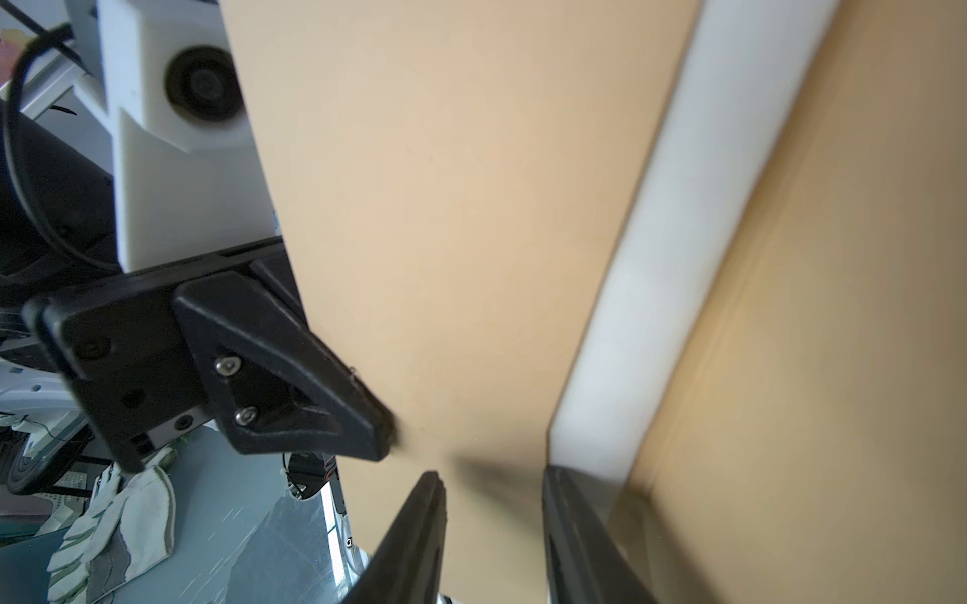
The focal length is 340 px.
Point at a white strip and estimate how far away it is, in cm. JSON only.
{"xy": [654, 287], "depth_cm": 5.4}
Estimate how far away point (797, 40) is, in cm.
3.8
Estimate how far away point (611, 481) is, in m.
0.078
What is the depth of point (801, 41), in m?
0.038
